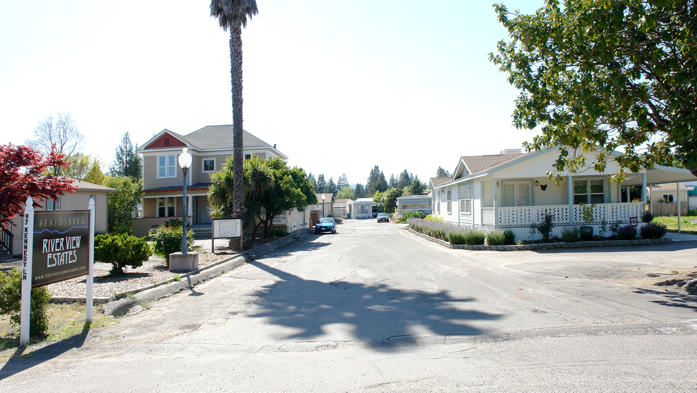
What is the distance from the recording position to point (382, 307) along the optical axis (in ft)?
24.2

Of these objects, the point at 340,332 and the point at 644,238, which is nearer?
the point at 340,332

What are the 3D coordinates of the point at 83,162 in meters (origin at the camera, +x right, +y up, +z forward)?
(-26.68, 3.38, 38.28)

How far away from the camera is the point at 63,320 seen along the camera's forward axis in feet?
22.4

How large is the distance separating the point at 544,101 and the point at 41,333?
1170 centimetres

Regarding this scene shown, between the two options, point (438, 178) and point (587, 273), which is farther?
point (438, 178)

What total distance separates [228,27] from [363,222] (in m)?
42.7

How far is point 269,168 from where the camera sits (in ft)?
72.4

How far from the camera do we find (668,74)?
8547 mm

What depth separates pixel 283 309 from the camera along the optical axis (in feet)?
24.8

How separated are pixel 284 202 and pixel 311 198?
189 inches

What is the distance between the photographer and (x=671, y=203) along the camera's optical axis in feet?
109

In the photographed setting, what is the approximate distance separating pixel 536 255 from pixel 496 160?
34.7 ft

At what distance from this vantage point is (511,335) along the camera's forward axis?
549cm

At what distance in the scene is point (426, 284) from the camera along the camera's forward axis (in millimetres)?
9484

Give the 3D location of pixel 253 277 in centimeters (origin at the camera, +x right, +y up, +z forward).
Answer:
(-284, -243, 1141)

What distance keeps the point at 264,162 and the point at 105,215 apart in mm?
9445

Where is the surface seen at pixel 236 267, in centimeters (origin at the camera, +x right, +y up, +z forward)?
(-393, -249, 1331)

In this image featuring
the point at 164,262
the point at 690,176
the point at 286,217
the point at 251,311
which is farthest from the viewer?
the point at 286,217

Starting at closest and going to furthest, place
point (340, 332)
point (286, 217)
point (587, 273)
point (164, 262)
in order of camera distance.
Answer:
1. point (340, 332)
2. point (587, 273)
3. point (164, 262)
4. point (286, 217)

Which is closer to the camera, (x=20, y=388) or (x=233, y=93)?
(x=20, y=388)

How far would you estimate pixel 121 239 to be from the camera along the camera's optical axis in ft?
33.9

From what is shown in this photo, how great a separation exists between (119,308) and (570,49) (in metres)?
11.3
